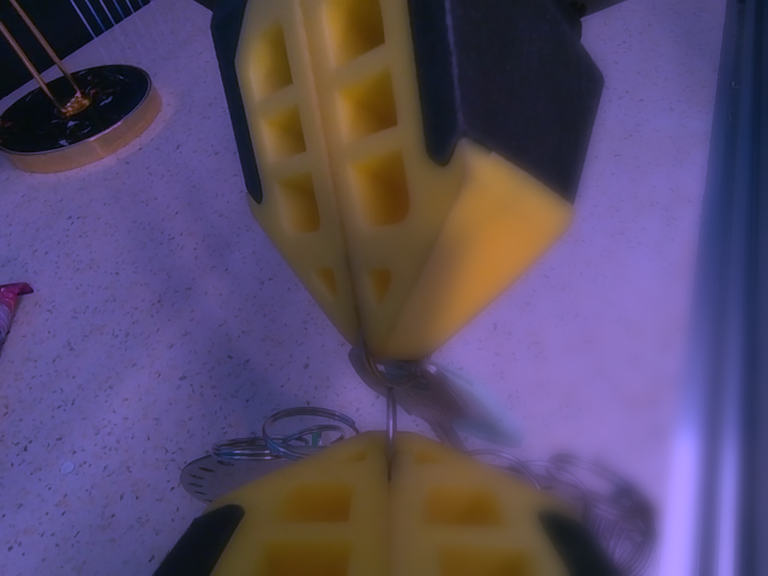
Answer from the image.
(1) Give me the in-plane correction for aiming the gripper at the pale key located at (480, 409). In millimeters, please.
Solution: 17 millimetres right / 12 millimetres up
